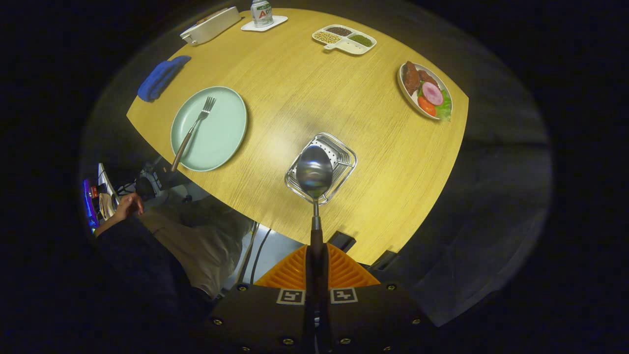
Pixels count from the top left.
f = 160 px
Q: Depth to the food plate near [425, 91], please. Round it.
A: 27 cm
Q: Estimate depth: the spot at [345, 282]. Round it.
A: 8 cm
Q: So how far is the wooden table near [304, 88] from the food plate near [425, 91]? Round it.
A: 30 cm
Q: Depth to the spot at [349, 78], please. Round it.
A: 29 cm
